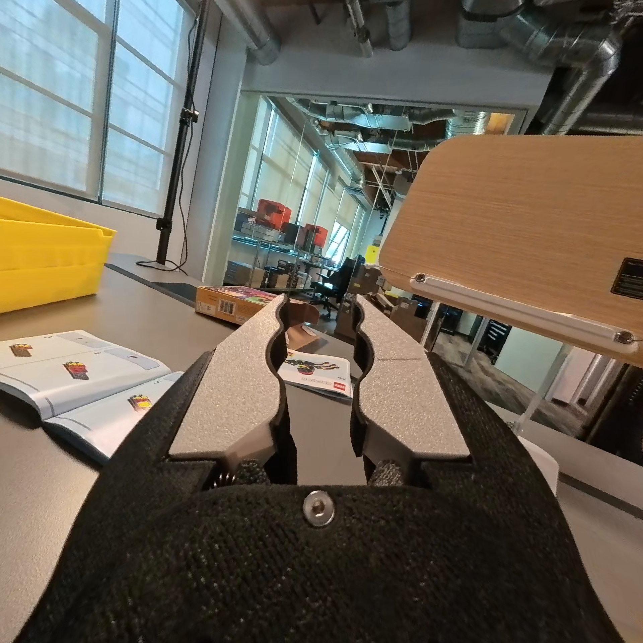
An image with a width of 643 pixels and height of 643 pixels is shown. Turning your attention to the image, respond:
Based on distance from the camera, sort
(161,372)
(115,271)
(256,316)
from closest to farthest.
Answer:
(256,316), (161,372), (115,271)

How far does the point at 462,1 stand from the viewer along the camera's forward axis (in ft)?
6.258

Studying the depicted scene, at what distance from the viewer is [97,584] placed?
42 millimetres

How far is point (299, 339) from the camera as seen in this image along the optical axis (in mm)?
465

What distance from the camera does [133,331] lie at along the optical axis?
0.341m

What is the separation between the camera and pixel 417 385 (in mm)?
80

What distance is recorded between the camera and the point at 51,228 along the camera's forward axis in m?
0.308

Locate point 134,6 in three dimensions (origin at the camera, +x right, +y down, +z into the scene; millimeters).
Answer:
(-1615, -2712, 2325)

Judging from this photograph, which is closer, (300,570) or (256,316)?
(300,570)

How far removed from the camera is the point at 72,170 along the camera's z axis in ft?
7.587

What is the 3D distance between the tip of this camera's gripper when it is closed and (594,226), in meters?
0.332

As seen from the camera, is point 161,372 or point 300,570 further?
point 161,372

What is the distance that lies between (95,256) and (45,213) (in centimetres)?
9.1

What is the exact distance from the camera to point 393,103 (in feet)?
8.394

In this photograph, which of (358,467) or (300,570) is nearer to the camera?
(300,570)

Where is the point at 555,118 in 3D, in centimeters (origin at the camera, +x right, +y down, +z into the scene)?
(197.3, -171.6, 227.5)

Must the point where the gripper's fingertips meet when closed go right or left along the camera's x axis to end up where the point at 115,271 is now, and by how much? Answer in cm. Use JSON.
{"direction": "left", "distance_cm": 43.6}

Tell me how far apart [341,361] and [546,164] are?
0.354 m

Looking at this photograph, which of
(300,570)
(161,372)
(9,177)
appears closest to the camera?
(300,570)

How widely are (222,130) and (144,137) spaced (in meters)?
0.799

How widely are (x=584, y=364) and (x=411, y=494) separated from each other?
14.376 feet

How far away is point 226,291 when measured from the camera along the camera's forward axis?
1.538 feet

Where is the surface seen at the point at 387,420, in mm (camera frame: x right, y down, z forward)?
(17, 26, 70)

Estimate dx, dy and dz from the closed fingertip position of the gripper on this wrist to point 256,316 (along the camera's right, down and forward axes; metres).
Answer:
(-0.027, 0.011, -0.040)

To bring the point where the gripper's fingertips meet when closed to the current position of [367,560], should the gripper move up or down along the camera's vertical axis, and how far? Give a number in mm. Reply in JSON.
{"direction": "down", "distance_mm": 52}

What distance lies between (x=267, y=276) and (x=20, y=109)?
2.802 metres

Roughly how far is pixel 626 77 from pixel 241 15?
134.33 inches
